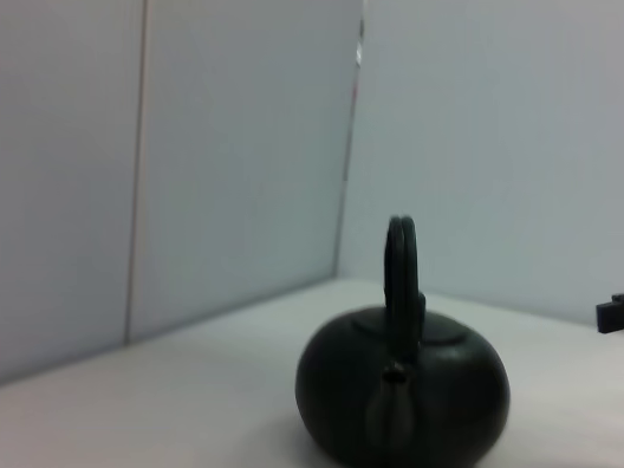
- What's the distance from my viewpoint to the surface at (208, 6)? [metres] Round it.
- Maybe 0.64 m.
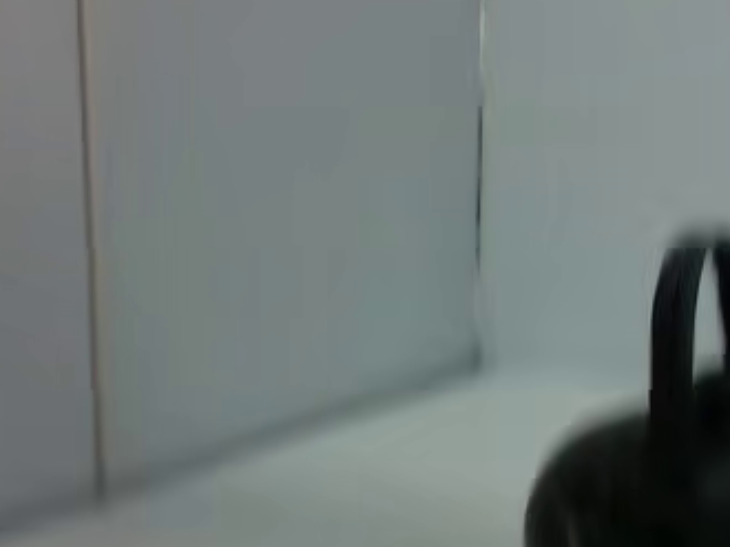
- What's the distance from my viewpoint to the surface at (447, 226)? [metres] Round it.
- Maybe 0.94 m.
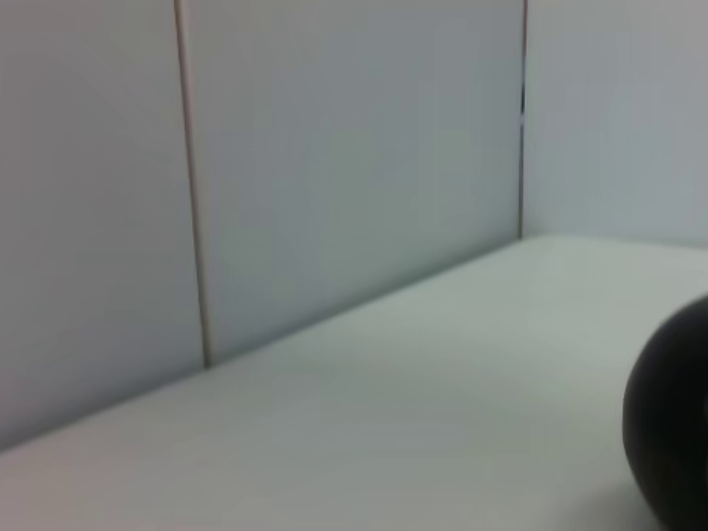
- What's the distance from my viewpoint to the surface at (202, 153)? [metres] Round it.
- Maybe 0.51 m.
